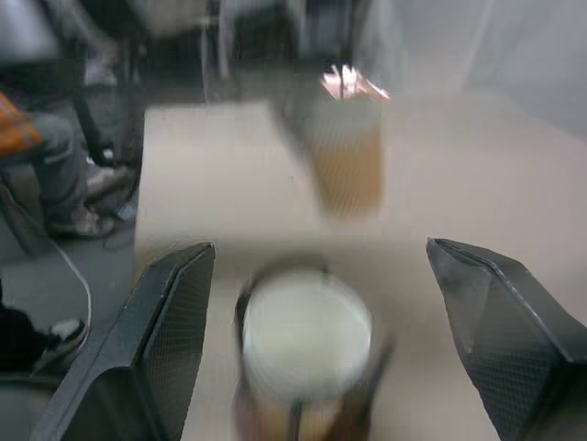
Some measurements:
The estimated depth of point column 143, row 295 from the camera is 3 in.
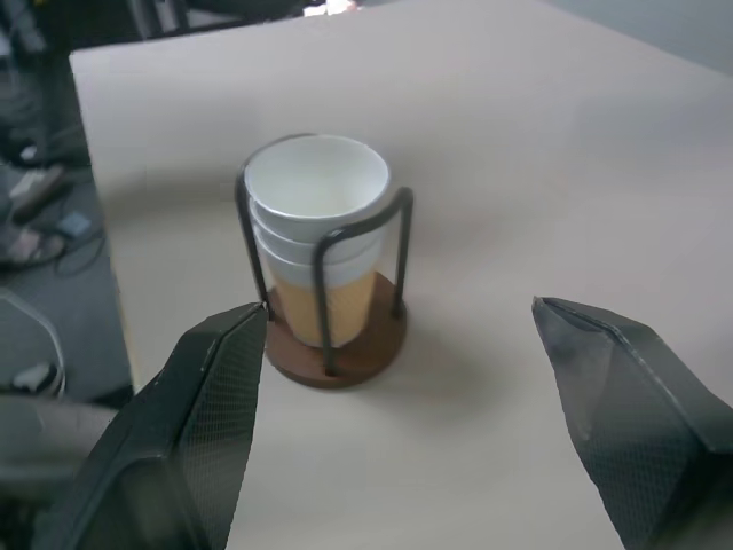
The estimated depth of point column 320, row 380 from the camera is 11 in.
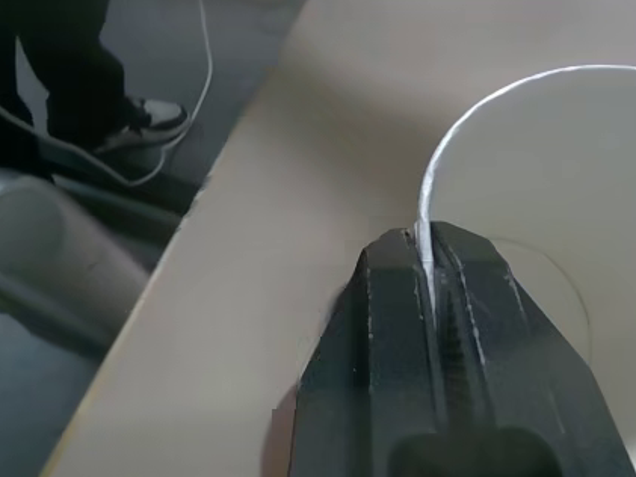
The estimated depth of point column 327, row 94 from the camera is 15 in.
